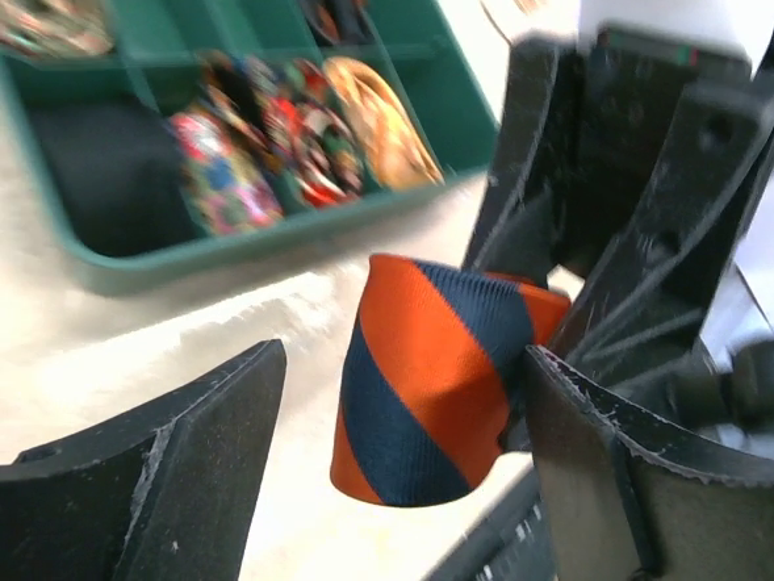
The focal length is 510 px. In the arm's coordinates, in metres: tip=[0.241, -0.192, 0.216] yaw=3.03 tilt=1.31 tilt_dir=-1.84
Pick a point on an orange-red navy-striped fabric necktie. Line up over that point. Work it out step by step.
Orange-red navy-striped fabric necktie: at (442, 331)
Going straight down, the gripper lands at: (400, 354)
Gap right in the picture: about -0.004 m
Gap up in the picture: about -0.001 m
Picture right, in the arm's axes = (cos(yaw), sin(yaw)) = (cos(3.03), sin(3.03)) = (-0.994, 0.111)
Picture up, in the arm's axes = (-sin(yaw), cos(yaw)) = (-0.111, -0.994)
Move = gap right * picture right + gap up * picture up = -0.004 * (-0.994, 0.111) + (-0.001) * (-0.111, -0.994) = (0.004, 0.001) m
Target = tip + move = (0.241, -0.192) + (0.004, 0.001) = (0.245, -0.191) m
Distance to move = sqrt(0.004^2 + 0.001^2) = 0.004 m
Lined up to begin with (within 0.02 m)? 0.004 < 0.02, so yes
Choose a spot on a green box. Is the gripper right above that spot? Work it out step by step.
Green box: at (182, 3)
Going straight down, the gripper lands at: (400, 354)
Gap right in the picture: about -0.085 m
Gap up in the picture: about 0.265 m
Picture right, in the arm's axes = (cos(yaw), sin(yaw)) = (cos(3.03), sin(3.03)) = (-0.994, 0.111)
Picture up, in the arm's axes = (-sin(yaw), cos(yaw)) = (-0.111, -0.994)
Move = gap right * picture right + gap up * picture up = -0.085 * (-0.994, 0.111) + 0.265 * (-0.111, -0.994) = (0.055, -0.273) m
Target = tip + move = (0.241, -0.192) + (0.055, -0.273) = (0.296, -0.465) m
Distance to move = sqrt(0.055^2 + (-0.273)^2) = 0.278 m
Lined up (within 0.02 m)? 0.278 >= 0.02, so no
